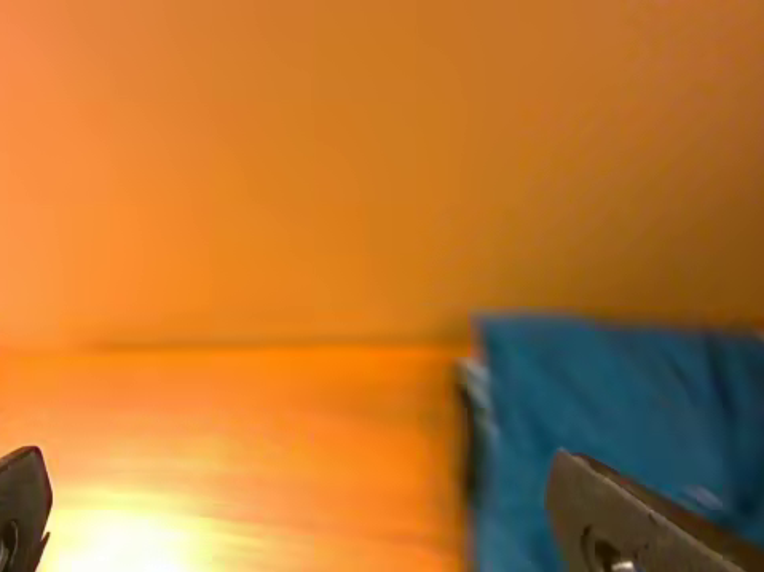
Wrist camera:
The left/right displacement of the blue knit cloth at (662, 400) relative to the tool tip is 25.5 centimetres to the right.
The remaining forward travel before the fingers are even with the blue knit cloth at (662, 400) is 23.5 centimetres.
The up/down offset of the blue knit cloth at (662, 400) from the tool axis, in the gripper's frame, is 16.0 centimetres down.
